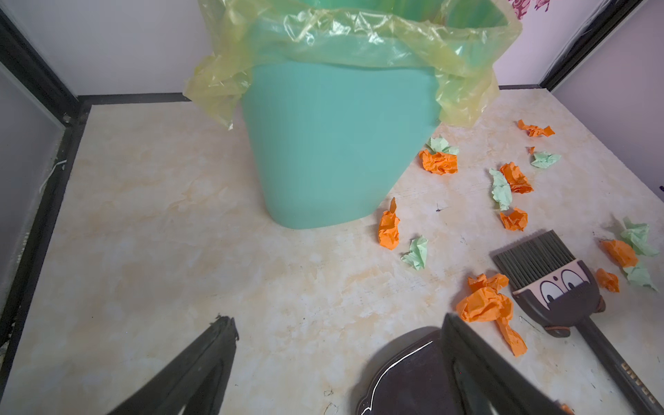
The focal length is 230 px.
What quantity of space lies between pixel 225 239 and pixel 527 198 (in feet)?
1.79

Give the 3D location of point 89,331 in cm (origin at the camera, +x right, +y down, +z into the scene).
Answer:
(-25.9, 13.1, 24.4)

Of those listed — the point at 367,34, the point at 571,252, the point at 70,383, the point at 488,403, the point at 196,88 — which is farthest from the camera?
the point at 571,252

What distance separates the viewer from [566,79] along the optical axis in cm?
70.4

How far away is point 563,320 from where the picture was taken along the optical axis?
325 mm

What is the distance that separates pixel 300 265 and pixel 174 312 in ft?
0.49

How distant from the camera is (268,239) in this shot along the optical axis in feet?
1.06

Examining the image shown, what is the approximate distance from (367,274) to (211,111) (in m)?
0.26

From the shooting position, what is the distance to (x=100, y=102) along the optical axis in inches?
15.42

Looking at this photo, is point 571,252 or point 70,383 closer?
point 70,383

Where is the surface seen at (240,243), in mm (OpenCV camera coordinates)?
(-129, 57, 316)

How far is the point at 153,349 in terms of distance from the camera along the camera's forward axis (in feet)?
0.80

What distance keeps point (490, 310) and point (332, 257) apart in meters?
0.22

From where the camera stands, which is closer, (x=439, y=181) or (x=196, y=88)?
(x=196, y=88)

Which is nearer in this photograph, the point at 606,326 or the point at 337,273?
the point at 337,273

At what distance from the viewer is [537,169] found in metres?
0.50

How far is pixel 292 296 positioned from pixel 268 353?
61mm

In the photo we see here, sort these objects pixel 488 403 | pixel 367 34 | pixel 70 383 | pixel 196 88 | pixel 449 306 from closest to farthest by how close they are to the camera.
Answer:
pixel 488 403 → pixel 367 34 → pixel 196 88 → pixel 70 383 → pixel 449 306

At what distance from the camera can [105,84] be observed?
0.40 m

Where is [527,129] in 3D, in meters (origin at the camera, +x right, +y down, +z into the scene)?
(0.464, -0.155, 0.559)

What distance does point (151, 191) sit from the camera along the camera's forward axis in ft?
1.08

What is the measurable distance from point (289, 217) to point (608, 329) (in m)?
0.50

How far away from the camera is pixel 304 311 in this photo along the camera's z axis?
0.29 metres
